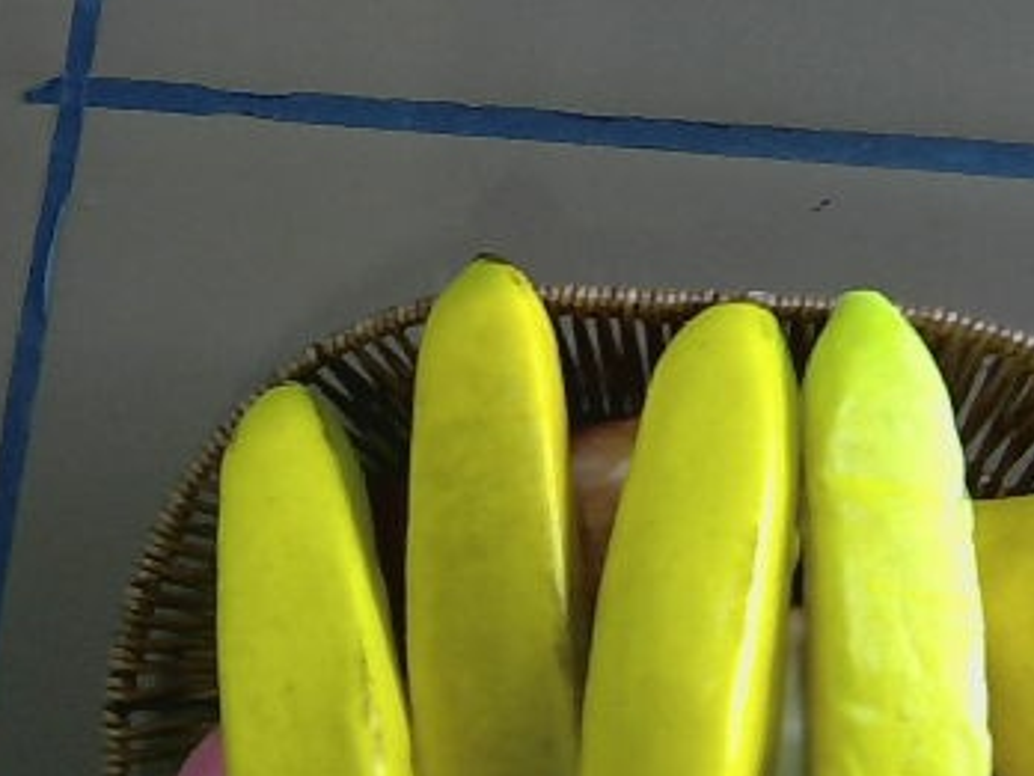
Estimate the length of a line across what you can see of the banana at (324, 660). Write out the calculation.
Actual size ≈ 3.9 cm
Edges: (219, 679), (392, 648)
Size in the image = √((392 - 219)² + (679 - 648)²) = 176 px
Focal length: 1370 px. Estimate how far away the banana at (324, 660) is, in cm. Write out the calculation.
Distance = focal length · actual size / size in the image = 1370 · 3.9 / 176 = 30.4 cm
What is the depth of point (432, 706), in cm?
30.1
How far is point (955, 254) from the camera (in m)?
0.393
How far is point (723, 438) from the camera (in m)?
0.308
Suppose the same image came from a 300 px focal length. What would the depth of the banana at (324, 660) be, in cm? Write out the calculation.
Distance = focal length · actual size / size in the image = 300 · 3.9 / 176 = 6.6 cm
